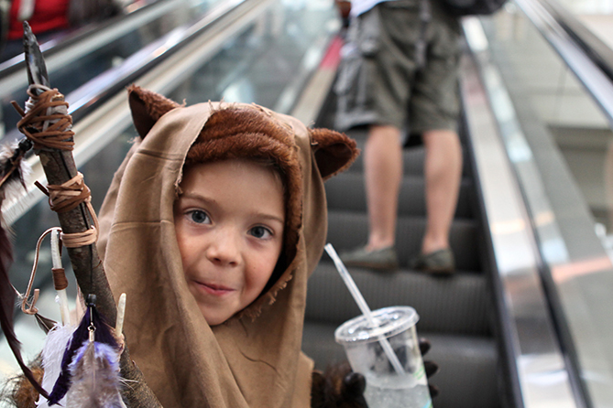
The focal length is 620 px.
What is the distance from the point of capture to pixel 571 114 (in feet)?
10.1

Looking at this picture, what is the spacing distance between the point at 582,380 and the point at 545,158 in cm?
158

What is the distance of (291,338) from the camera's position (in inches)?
39.9

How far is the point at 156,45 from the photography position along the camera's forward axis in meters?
2.34

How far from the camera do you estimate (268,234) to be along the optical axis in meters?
1.02

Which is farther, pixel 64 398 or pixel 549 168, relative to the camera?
pixel 549 168

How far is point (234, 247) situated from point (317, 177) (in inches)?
8.4

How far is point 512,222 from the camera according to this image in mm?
2580

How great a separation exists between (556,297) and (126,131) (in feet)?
4.91

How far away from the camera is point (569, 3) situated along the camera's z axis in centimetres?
697

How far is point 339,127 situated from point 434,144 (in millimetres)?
384

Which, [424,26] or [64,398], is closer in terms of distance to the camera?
[64,398]

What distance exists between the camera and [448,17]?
98.9 inches

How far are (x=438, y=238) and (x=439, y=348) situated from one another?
1.75 ft

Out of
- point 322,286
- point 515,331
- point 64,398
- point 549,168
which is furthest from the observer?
point 549,168

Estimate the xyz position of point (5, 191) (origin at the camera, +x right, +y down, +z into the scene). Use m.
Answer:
(-0.26, -0.01, 0.55)

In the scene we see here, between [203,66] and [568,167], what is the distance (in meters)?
1.72

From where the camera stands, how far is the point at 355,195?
3.23 m

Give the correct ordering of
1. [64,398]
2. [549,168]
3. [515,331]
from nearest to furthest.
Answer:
[64,398]
[515,331]
[549,168]

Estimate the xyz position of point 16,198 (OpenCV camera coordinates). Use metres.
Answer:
(-0.26, 0.00, 0.56)

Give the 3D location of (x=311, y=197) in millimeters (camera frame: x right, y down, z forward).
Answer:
(8, -11, 1080)

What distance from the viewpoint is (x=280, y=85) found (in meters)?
4.25

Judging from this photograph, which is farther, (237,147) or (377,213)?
(377,213)
